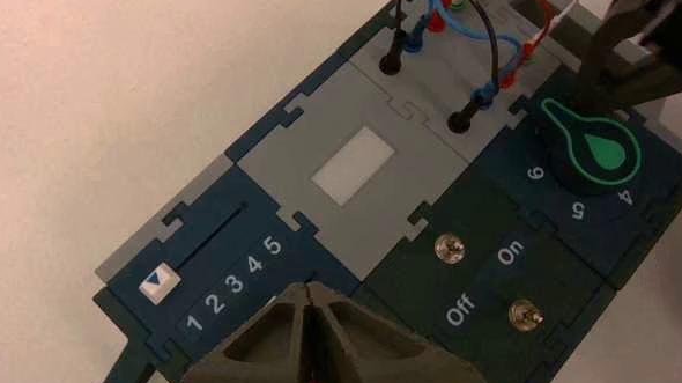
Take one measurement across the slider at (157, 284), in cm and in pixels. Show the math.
True span ≈ 2.0 cm
Edges: (146, 296), (172, 270)
Apparent span = √((172 - 146)² + (296 - 270)²) = 37 px
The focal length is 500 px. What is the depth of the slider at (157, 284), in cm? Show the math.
Depth = focal length × true span / apparent span = 500 × 2.0 / 37 = 27.0 cm
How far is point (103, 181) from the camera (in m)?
0.384
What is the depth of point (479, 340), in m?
0.274
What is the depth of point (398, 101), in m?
0.313
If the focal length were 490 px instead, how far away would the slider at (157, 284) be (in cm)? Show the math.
Depth = focal length × true span / apparent span = 490 × 2.0 / 37 = 26.5 cm
